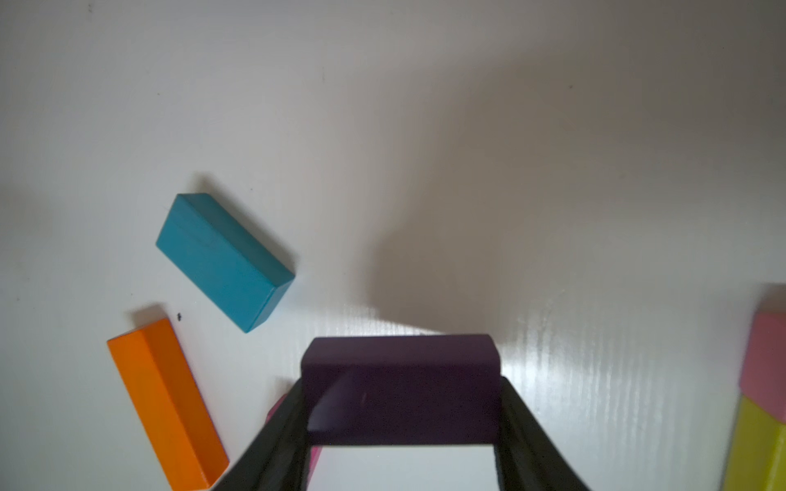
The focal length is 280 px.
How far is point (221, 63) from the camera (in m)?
0.121
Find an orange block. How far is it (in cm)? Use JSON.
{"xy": [145, 352], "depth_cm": 14.0}
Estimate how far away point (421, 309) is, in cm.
12.1
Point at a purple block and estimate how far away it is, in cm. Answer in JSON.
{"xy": [399, 384], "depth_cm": 8.0}
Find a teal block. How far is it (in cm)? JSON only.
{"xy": [236, 271], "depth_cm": 12.1}
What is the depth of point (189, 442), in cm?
14.7
